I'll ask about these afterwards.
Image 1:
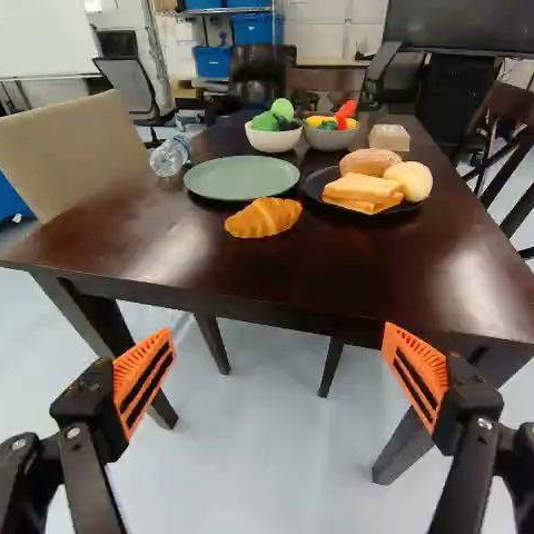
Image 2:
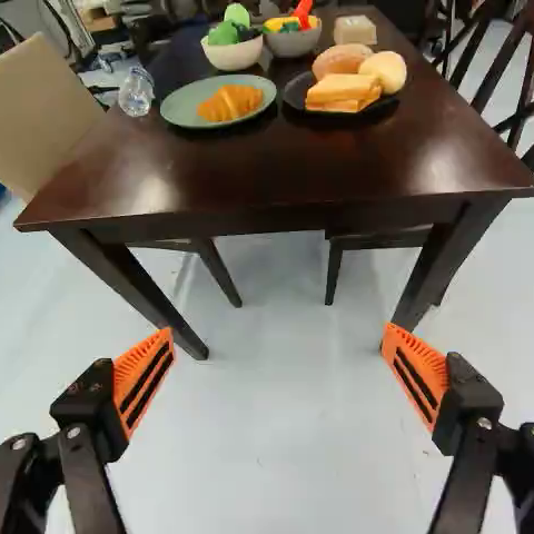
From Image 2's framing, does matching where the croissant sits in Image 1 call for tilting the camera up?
yes

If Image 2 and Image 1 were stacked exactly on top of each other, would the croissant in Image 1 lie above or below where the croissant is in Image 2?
below

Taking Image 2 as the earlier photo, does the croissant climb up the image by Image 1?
no

